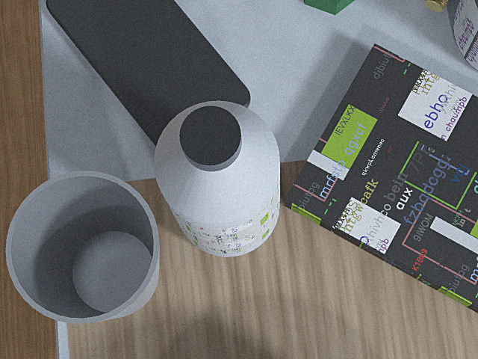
| which nearer the bottle located at column 220, row 176 vs the cup located at column 84, row 248 | bottle |
| depth reading for the point at column 10, row 83 (m) | 1.60 |
| the point at column 175, row 235 distance to camera (m) | 0.66 |
| the point at column 128, row 303 range from camera (m) | 0.54 |
